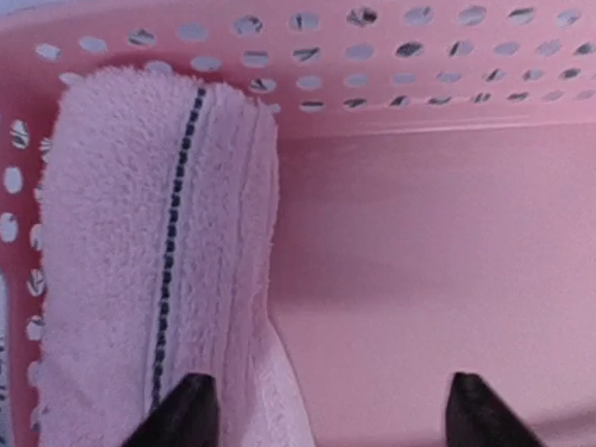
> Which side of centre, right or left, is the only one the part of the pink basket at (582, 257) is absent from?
left
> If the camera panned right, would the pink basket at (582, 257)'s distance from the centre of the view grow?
no
